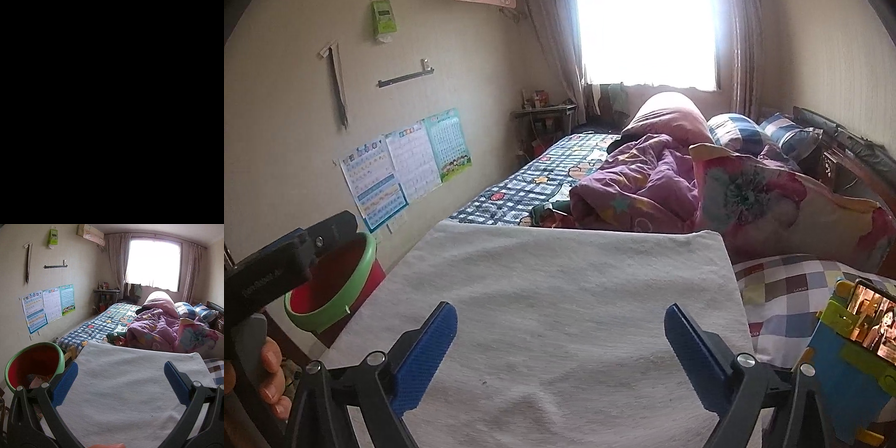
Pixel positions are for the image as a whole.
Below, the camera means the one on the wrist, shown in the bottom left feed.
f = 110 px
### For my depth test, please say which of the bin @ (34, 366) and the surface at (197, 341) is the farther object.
The surface at (197, 341)

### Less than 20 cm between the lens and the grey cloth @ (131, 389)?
Nope

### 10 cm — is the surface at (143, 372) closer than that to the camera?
Nope

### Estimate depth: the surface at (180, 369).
32.7 cm

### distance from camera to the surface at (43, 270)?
116.5 cm

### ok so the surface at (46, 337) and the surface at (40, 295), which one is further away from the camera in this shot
The surface at (46, 337)

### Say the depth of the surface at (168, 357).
38.8 cm

